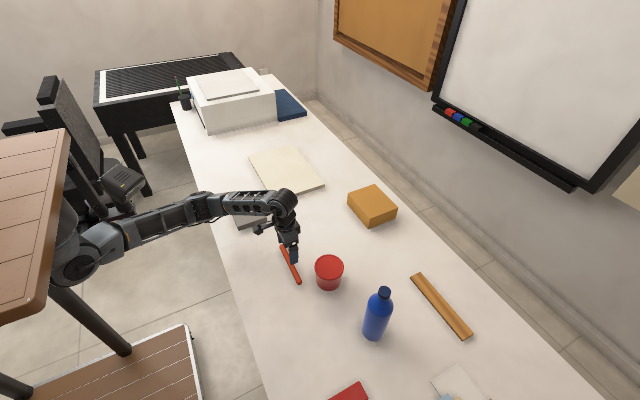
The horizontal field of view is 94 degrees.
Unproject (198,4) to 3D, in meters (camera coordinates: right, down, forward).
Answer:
(-1.116, -1.796, 2.763)

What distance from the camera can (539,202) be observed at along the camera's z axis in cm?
176.0

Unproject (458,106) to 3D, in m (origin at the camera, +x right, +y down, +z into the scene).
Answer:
(0.887, -0.599, 1.926)

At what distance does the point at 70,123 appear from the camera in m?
1.701

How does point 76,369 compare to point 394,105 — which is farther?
point 394,105

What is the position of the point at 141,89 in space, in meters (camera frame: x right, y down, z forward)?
(-1.260, -0.780, 2.123)

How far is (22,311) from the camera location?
0.462 m

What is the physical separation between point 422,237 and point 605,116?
93.7 cm

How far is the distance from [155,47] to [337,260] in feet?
9.448

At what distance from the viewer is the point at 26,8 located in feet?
7.513

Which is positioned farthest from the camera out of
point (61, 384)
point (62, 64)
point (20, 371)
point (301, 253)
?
point (62, 64)

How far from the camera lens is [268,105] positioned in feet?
6.177

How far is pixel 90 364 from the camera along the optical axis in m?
1.464

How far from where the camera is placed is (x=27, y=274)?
1.615 ft

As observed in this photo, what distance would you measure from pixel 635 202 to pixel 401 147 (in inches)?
64.91

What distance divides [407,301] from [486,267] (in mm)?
1317

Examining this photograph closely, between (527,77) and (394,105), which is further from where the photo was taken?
(394,105)

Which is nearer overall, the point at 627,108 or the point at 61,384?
the point at 627,108

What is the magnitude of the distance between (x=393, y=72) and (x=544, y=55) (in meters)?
1.076

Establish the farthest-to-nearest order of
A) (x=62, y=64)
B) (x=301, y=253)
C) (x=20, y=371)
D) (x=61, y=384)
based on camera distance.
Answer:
(x=62, y=64) > (x=20, y=371) > (x=61, y=384) > (x=301, y=253)

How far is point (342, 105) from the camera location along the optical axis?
3451 millimetres

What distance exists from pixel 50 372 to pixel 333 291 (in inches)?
64.05

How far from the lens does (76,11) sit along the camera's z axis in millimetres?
2425
